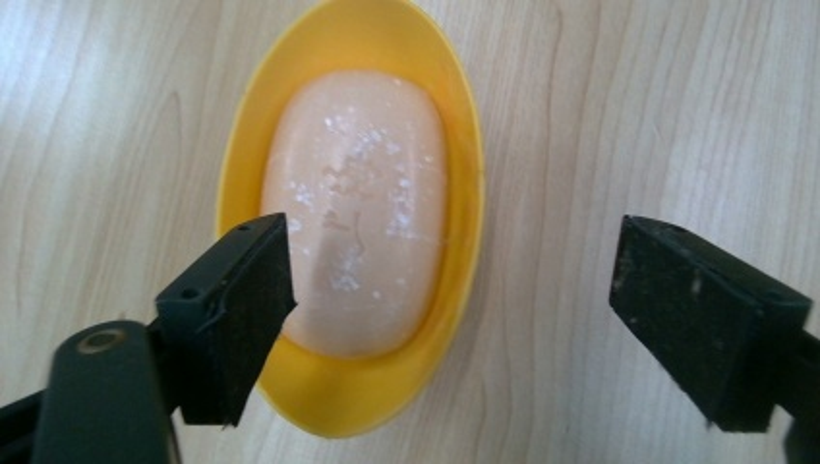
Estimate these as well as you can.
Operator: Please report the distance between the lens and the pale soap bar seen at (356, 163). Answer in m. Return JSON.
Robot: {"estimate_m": 0.126}
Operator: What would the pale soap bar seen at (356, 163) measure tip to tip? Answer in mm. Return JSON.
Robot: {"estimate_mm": 88}
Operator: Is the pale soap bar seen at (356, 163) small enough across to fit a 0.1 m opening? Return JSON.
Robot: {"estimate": true}
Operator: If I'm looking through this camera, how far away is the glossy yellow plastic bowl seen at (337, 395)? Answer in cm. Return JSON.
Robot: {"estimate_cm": 12.2}
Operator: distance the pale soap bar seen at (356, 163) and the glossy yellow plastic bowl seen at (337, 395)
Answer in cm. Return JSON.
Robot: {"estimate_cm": 6.8}
